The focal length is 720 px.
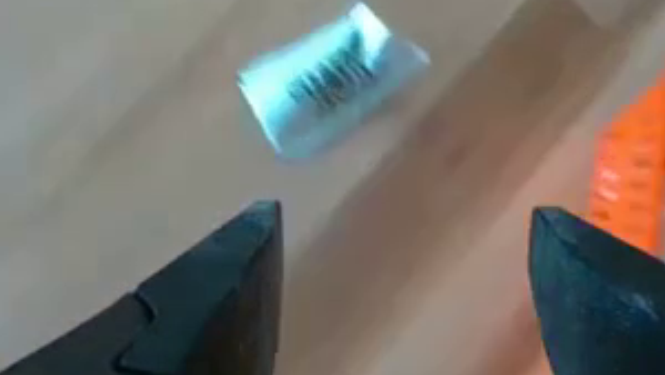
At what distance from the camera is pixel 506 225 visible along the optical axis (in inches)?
10.11

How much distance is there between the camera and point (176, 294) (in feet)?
0.255

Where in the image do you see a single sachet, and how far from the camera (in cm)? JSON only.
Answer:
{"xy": [331, 78], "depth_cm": 24.2}

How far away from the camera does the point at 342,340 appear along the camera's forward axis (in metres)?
0.241

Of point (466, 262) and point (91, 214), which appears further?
point (466, 262)

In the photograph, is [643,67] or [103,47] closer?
[103,47]

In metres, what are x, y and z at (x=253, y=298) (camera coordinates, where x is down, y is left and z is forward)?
(0.013, 0.009, 0.087)

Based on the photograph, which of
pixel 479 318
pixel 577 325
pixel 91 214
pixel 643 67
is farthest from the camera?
pixel 643 67

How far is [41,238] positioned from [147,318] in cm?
16.9

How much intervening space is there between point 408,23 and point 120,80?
0.103 meters

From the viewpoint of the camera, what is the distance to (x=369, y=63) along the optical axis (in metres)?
0.245

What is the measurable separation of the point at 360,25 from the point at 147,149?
0.082 meters

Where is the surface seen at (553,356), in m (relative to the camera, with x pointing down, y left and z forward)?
(0.023, -0.030, 0.100)

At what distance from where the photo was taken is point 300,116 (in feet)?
0.793

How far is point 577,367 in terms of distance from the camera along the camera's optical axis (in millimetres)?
91

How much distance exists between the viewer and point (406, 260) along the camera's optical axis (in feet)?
0.814

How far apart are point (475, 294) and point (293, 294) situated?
6.3cm

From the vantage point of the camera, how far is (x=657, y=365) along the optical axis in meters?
0.072
